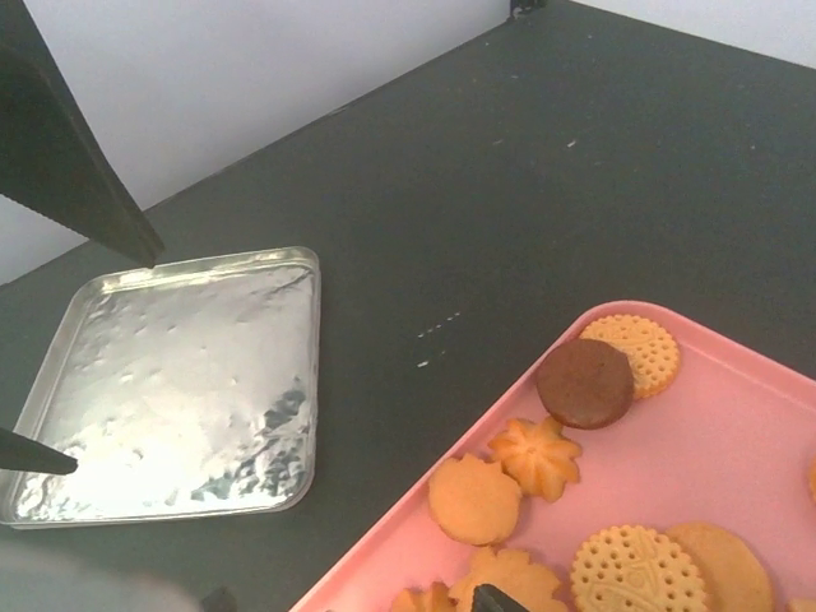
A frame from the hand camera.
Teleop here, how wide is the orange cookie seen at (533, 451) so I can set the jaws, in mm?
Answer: It's about 38 mm across.
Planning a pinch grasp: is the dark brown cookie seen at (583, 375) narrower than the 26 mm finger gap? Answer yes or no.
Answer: No.
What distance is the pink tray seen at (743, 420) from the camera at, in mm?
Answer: The camera is 257 mm from the pink tray seen at (743, 420).
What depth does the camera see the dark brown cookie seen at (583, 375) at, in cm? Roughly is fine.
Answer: About 26 cm.
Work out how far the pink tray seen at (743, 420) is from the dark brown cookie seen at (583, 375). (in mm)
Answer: About 77 mm, straight-line.
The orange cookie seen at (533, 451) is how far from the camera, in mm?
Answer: About 256 mm from the camera.
